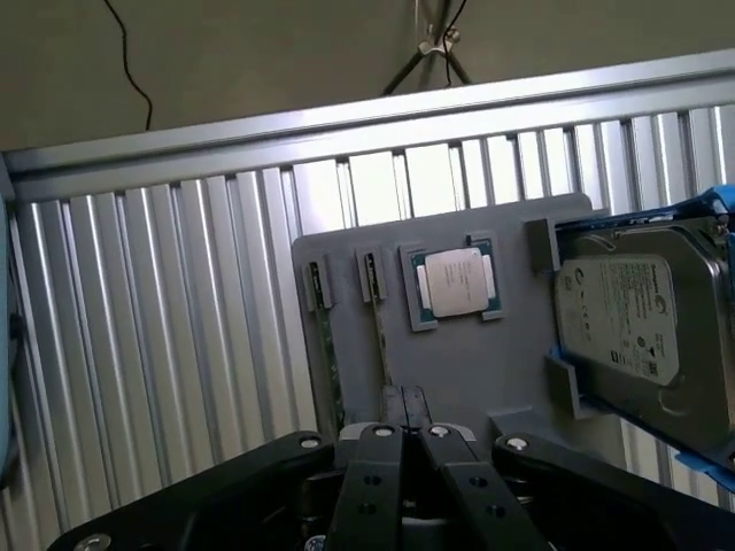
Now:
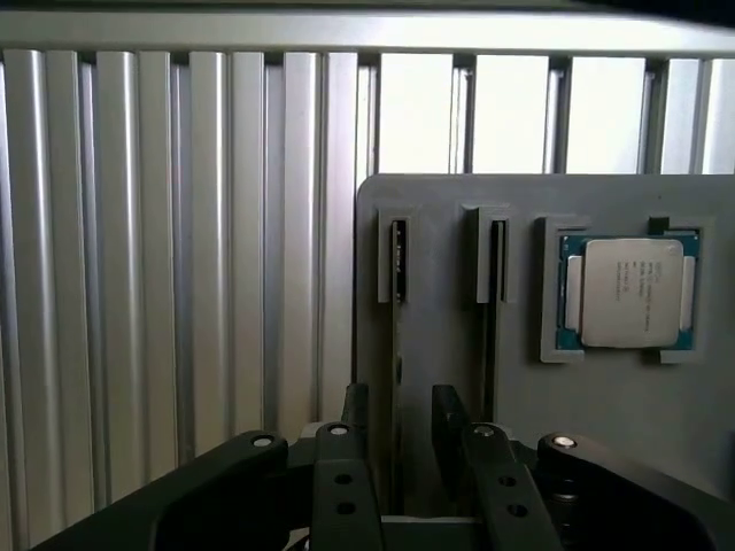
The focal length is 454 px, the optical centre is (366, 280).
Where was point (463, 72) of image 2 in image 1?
[346, 165]
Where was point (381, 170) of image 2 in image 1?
[304, 233]
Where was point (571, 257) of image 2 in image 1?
[418, 267]
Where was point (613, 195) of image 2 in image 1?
[441, 226]
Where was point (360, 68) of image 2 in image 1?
[282, 174]
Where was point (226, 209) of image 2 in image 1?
[216, 271]
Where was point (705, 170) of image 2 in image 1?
[496, 201]
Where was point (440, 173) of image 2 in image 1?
[338, 230]
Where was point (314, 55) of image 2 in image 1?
[254, 173]
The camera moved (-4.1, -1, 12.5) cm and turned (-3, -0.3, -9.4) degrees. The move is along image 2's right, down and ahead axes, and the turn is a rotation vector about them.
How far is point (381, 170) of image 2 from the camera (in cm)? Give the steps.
Same point in image 1: (304, 233)
Lens distortion: small
Corrected for the turn = (304, 233) rotated by (3, 0.3, 9.4) degrees = (316, 200)
Disparity in x = 316 - 381 = -65 px
Pixels from centre = 316 - 366 = -50 px
Depth = (focal length × move right - pixels from centre × move ahead) / disparity = (454 × (-4.1) - (-50) × 12.5) / (-65) = (-1861.4 - (-625)) / (-65) = -1236.4 / (-65) = 19.0 cm
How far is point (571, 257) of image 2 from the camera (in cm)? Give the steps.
Same point in image 1: (418, 267)
Lens distortion: small
Corrected for the turn = (418, 267) rotated by (3, 0.3, 9.4) degrees = (424, 252)
Disparity in x = 424 - 571 = -147 px
Pixels from centre = 424 - 366 = 58 px
Depth = (focal length × move right - pixels from centre × move ahead) / disparity = (454 × (-4.1) - 58 × 12.5) / (-147) = (-1861.4 - 725) / (-147) = -2586.4 / (-147) = 17.6 cm
